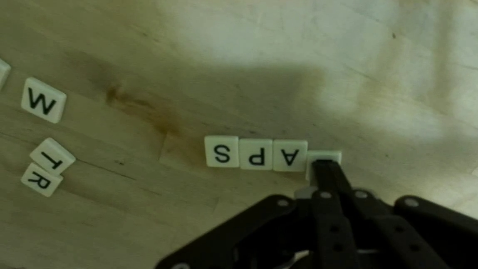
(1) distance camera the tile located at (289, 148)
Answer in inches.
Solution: around 7 in
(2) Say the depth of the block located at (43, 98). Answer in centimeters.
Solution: around 16 cm
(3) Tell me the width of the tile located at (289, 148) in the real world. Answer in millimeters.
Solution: around 19 mm
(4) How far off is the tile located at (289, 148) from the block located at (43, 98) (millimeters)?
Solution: around 131 mm
